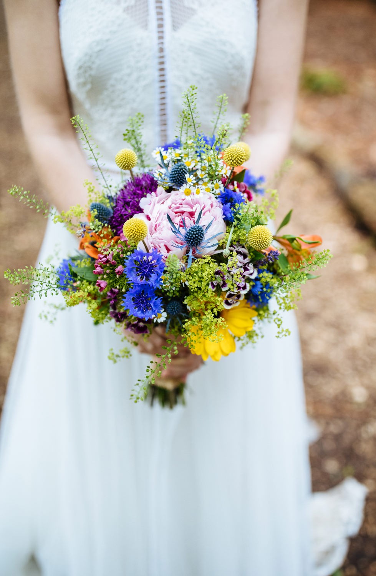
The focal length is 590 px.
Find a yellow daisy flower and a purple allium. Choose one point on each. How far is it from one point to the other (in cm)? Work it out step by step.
Yellow daisy flower: at (233, 327), depth ≈ 65.9 cm
Purple allium: at (131, 200), depth ≈ 65.8 cm
Difference across the image ≈ 18.3 cm
Depth difference = 65.9 - 65.8 = 0.1 cm
Straight-line distance = √(difference across the image² + depth difference²) = √(18.3² + 0.1²) = 18.3 cm
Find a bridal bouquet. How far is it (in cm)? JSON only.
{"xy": [178, 247], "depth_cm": 61.9}
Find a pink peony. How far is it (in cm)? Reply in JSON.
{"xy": [177, 213], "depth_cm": 62.6}
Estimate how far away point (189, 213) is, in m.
0.625
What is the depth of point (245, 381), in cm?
95.5
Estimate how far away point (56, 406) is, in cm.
93.8
